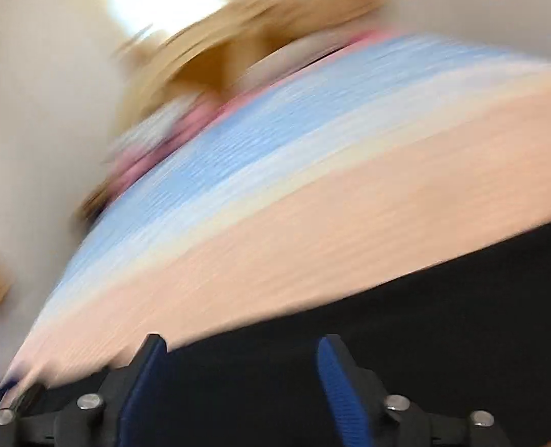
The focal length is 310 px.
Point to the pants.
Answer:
(415, 340)

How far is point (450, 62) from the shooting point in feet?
1.613

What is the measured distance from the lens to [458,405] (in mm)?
120

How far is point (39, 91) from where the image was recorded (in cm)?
161.1

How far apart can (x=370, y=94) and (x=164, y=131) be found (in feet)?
3.524

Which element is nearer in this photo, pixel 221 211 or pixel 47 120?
pixel 221 211

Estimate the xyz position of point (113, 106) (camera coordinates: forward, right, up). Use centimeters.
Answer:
(175.3, -103.0, 80.4)

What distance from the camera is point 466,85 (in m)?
0.393

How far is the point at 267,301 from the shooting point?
0.265 meters

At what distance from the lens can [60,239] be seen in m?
1.838

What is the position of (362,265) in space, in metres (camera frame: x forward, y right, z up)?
(0.241, 0.070, -0.032)

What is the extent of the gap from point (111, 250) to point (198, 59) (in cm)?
135.1

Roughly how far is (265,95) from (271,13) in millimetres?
705

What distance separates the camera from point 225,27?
1509 millimetres

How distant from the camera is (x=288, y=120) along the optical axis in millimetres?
726

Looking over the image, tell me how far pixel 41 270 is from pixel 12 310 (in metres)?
0.372

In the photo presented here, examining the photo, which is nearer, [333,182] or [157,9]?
[333,182]

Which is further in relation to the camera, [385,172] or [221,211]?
[221,211]
